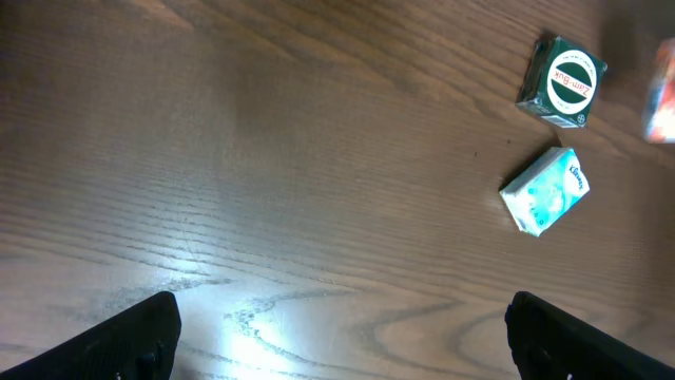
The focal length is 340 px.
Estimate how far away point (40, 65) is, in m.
0.224
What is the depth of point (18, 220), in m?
0.233
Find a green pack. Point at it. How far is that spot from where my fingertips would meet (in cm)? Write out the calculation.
Where the fingertips would meet: at (336, 312), depth ≈ 9.5 cm
Green pack: at (565, 72), depth ≈ 30.4 cm
Ahead = object depth - fingertip depth = 30.4 - 9.5 = 20.9 cm
Right of the fingertips ≈ 20.4 cm
Down from the fingertips ≈ -14.0 cm
Total distance = sqrt(ahead^2 + right^2 + down^2) = sqrt(20.9^2 + 20.4^2 + (-14.0)^2) = 32.4 cm
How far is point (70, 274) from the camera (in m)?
0.246
